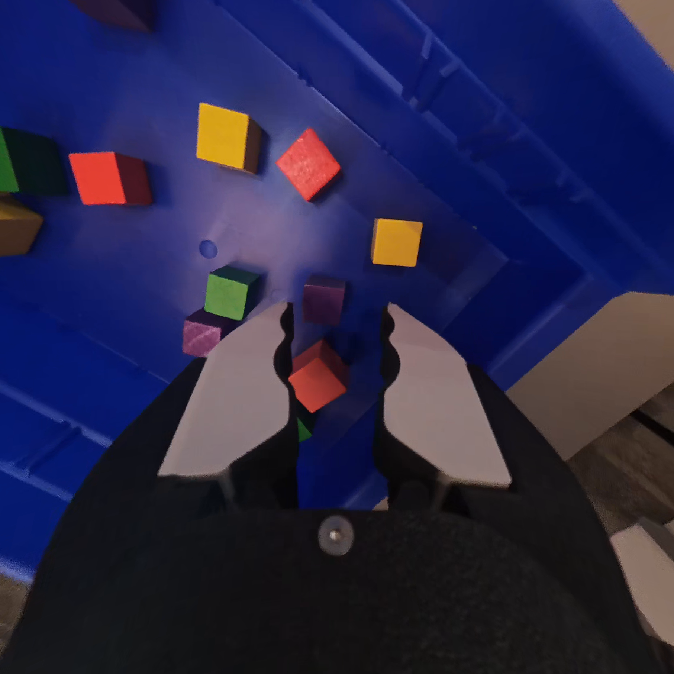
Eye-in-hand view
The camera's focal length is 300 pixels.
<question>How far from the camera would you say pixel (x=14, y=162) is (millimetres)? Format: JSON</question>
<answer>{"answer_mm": 127}</answer>
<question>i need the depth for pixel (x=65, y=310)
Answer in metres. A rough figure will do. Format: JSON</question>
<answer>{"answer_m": 0.18}</answer>
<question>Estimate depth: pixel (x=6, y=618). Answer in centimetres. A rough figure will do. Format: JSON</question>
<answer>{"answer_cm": 176}</answer>
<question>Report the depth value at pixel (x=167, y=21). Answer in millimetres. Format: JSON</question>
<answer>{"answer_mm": 124}</answer>
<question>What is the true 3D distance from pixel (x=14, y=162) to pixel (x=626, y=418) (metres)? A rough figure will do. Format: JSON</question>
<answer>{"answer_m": 1.52}</answer>
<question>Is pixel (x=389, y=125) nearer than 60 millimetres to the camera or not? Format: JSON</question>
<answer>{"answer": false}</answer>
